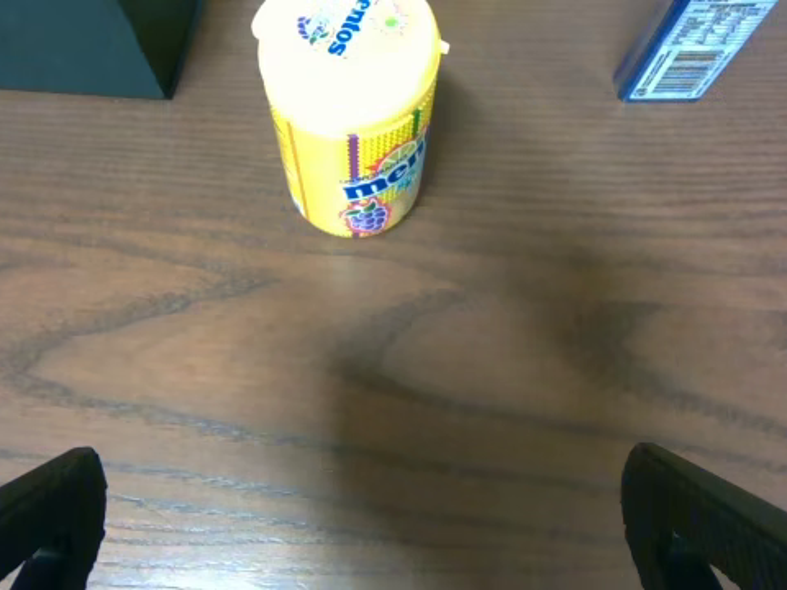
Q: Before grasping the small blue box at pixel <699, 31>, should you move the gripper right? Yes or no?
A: yes
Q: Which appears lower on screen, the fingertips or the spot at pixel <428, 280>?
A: The fingertips are lower in the frame.
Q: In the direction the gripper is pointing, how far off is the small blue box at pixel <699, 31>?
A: That'd be 168mm.
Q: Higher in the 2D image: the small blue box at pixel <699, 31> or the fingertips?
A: In the 2D image, the small blue box at pixel <699, 31> appears higher than the fingertips.
